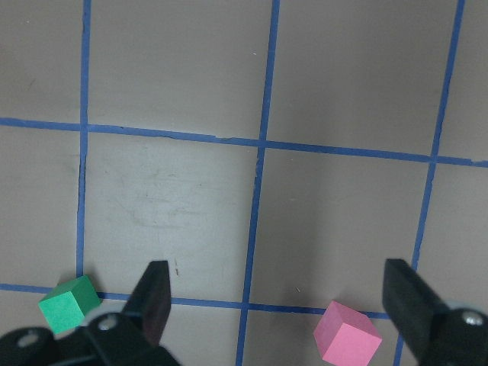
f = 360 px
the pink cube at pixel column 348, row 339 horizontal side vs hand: right
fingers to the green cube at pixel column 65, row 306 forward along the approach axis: 10.2 inches
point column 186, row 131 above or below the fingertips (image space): above
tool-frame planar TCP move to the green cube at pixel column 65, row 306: 10.0 inches to the left, then 7.1 inches down
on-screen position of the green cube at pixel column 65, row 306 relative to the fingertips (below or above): below
